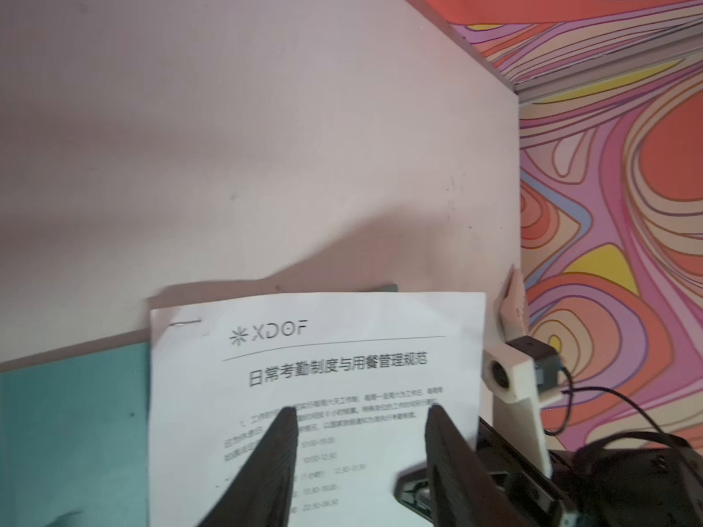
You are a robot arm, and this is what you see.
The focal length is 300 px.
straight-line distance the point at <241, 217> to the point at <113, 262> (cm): 5.9
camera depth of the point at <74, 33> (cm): 11.3
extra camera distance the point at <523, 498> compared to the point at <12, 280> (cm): 10.7
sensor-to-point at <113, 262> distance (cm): 12.4
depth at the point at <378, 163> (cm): 24.8
